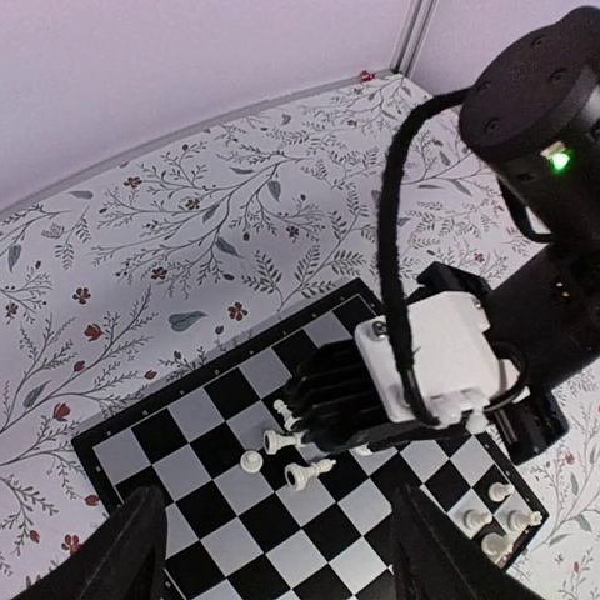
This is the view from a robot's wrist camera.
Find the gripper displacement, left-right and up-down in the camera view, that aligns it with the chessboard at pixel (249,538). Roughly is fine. 1 inch to the left / 7 inches down
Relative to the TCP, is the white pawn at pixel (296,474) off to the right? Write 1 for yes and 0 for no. 1
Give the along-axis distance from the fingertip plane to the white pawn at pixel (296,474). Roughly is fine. 5 inches
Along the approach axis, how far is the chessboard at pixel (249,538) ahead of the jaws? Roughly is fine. 4 inches
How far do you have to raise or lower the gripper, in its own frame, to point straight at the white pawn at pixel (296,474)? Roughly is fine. 5 inches down
